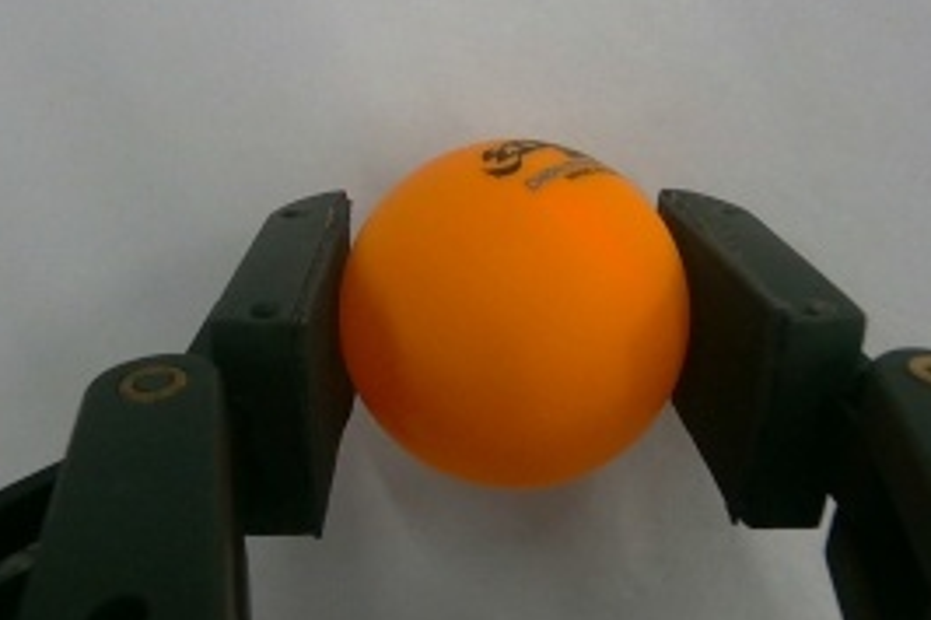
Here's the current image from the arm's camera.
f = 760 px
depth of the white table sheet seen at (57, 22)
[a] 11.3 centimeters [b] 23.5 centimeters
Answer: a
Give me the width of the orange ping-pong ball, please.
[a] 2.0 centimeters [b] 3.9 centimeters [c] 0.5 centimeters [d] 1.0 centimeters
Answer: b
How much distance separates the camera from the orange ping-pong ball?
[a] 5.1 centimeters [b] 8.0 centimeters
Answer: b
